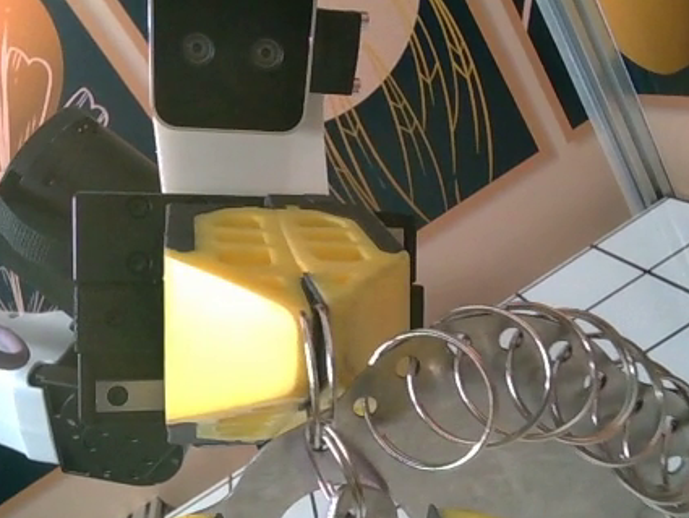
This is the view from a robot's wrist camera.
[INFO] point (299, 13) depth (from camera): 17.0 cm
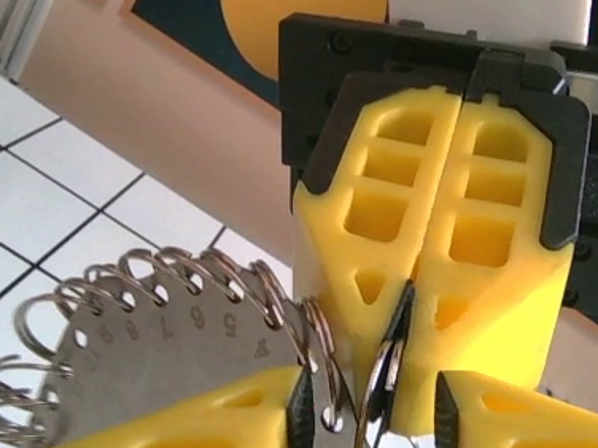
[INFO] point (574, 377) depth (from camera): 77.5 cm
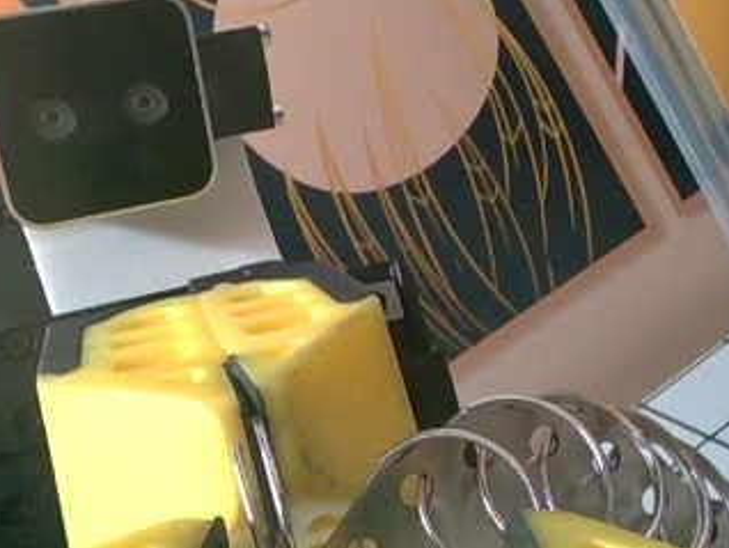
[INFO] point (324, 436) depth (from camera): 11.1 cm
